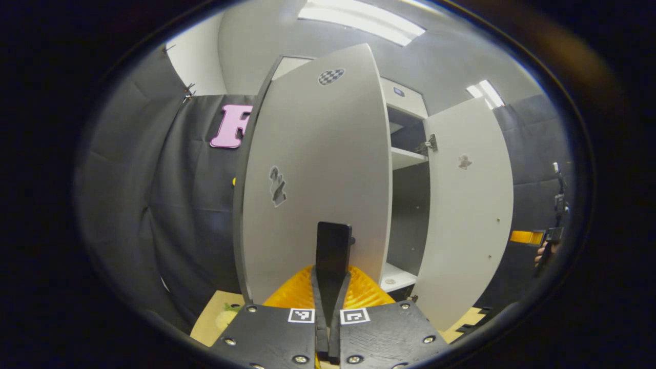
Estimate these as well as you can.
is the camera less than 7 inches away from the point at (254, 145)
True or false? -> False
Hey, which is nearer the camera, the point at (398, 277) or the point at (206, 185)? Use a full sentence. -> Of the point at (398, 277) and the point at (206, 185), the camera is closer to the point at (398, 277).
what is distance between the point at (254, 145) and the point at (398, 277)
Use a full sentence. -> The segment joining the point at (254, 145) and the point at (398, 277) has a length of 24.4 inches.
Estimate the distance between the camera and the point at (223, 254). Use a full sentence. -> In camera coordinates, the point at (223, 254) has a depth of 24.4 inches.
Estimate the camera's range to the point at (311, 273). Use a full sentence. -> Looking through the camera, the point at (311, 273) is about 4.7 inches away.
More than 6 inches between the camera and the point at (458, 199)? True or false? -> True
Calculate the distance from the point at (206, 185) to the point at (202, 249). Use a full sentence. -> The 3D distance between the point at (206, 185) and the point at (202, 249) comes to 14.6 inches.
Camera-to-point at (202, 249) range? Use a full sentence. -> The camera's distance to the point at (202, 249) comes out to 22.9 inches.
